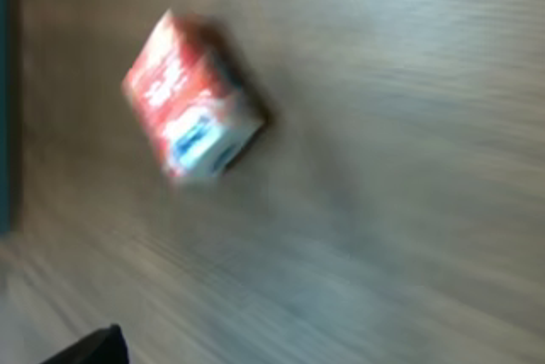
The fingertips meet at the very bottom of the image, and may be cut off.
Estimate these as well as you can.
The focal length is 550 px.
Query: How far does the arm still need to advance before the fingertips are even with the box located at 197,111 in millimeters?
Result: 178 millimetres
